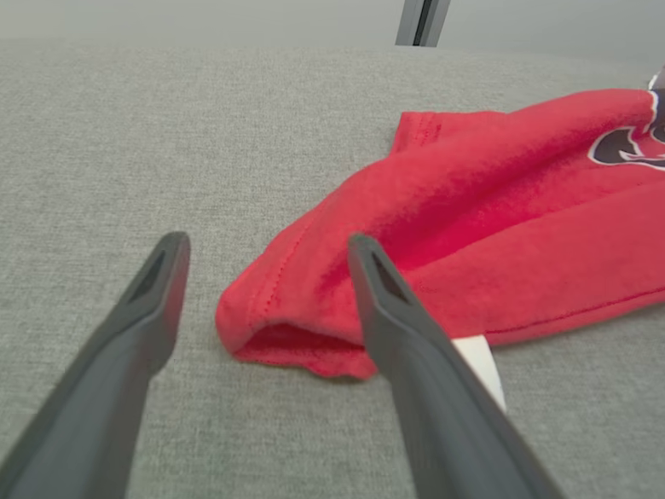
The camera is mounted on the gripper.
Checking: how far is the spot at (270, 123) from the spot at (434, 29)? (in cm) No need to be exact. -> 54 centimetres
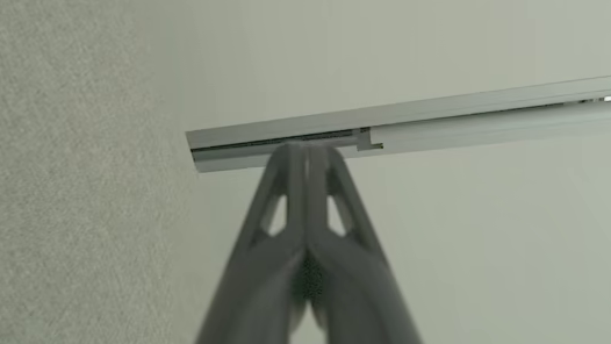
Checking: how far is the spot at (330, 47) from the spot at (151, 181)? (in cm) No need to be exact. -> 40 centimetres
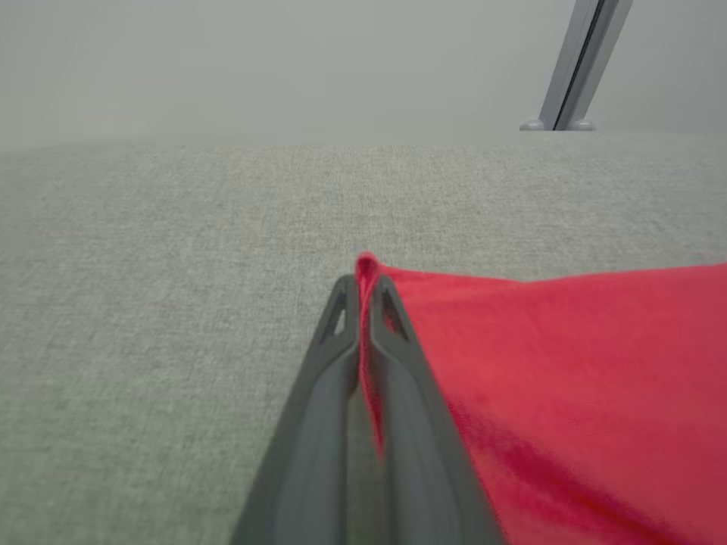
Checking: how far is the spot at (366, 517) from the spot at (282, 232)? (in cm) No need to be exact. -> 11 centimetres
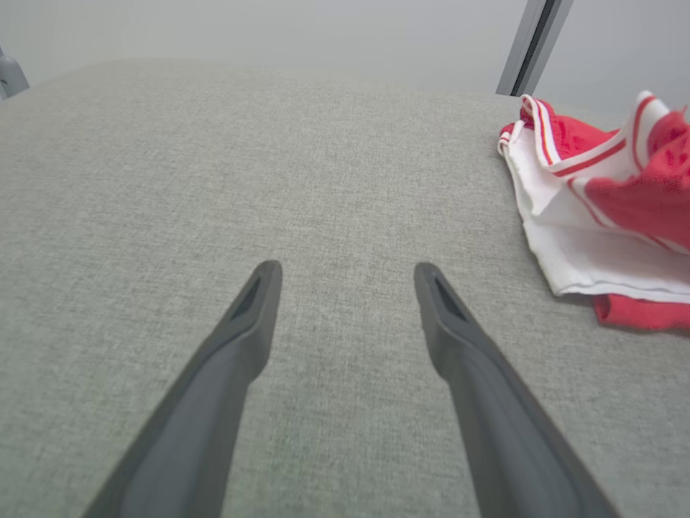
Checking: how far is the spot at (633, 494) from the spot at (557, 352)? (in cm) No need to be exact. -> 5 centimetres
